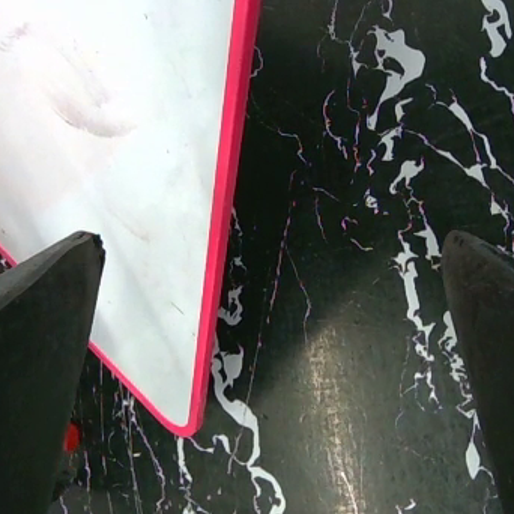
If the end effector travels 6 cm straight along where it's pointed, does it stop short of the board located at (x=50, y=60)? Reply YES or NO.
YES
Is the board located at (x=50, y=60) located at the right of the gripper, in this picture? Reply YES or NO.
NO
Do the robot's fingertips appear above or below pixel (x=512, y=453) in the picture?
above
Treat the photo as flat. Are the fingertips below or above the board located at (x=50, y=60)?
below
